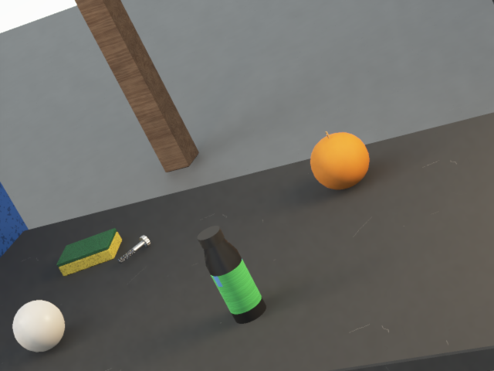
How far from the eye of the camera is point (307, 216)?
168.2cm

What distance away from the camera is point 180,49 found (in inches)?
206.13

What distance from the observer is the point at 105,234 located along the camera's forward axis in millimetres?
1887

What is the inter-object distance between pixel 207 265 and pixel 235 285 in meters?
0.042

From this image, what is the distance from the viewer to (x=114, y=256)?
6.085ft

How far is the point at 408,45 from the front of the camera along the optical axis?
402.7cm

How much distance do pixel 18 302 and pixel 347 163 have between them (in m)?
0.564

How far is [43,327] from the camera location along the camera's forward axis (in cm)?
163.8

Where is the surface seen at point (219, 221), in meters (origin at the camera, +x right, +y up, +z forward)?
(-0.040, -0.053, 1.801)

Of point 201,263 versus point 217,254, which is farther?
point 201,263

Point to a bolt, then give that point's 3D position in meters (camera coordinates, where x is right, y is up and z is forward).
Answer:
[142, 243], at (-0.155, -0.086, 1.826)

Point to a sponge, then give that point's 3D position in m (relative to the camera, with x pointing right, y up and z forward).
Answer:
(89, 252), at (-0.236, -0.100, 1.852)

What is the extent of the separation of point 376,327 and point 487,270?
137 millimetres

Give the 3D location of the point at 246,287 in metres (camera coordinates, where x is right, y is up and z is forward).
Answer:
(0.000, -0.123, 1.481)

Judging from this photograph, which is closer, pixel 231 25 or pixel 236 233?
pixel 236 233

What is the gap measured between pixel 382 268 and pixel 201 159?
2.508m

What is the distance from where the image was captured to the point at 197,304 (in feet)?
5.243

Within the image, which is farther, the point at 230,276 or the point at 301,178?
the point at 301,178

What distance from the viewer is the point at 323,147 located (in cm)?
167.6
